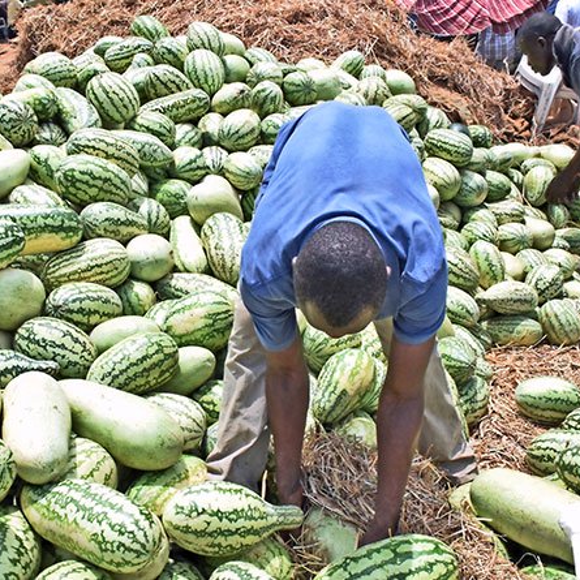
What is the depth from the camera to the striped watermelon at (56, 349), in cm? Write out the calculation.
Edge pixels: (22, 323), (91, 365)
Physical size across the line of sight ≈ 35.1 cm
Size in the image = √((91 − 22)² + (365 − 323)²) = 81 px
Focal length ≈ 750 px
Distance from the camera = focal length × physical size / size in the image = 750 × 35.1 / 81 = 325.0 cm
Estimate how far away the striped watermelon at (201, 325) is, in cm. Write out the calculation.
Edge pixels: (159, 325), (232, 325)
Physical size across the line of sight ≈ 34.4 cm
Size in the image = 232 − 159 = 73 px
Distance from the camera = focal length × physical size / size in the image = 750 × 34.4 / 73 = 353.4 cm
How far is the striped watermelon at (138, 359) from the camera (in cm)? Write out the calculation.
Edge pixels: (89, 368), (179, 367)
Physical size across the line of sight ≈ 38.4 cm
Size in the image = √((179 − 89)² + (368 − 367)²) = 90 px
Distance from the camera = focal length × physical size / size in the image = 750 × 38.4 / 90 = 320.0 cm
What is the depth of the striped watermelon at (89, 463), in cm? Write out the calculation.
Edge pixels: (70, 459), (119, 471)
Physical size across the line of sight ≈ 18.3 cm
Size in the image = √((119 − 70)² + (471 − 459)²) = 50 px
Distance from the camera = focal length × physical size / size in the image = 750 × 18.3 / 50 = 274.5 cm
